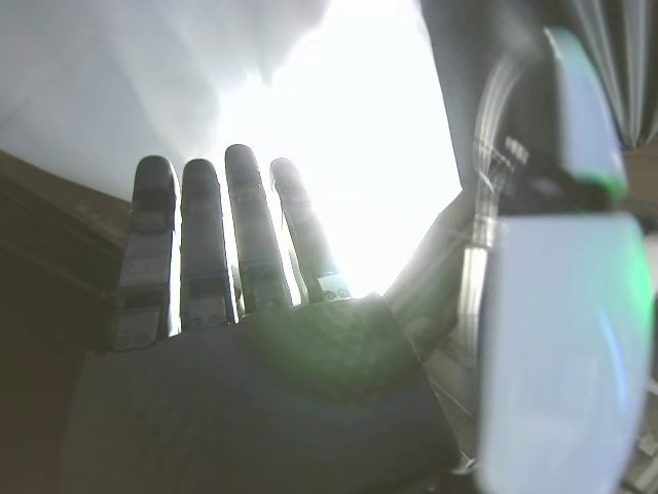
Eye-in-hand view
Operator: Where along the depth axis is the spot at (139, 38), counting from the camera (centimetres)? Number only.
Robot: 38.0
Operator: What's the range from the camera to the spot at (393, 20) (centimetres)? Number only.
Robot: 65.9
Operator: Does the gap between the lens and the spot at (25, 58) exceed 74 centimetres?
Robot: no
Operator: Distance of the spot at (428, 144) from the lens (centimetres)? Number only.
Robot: 94.4
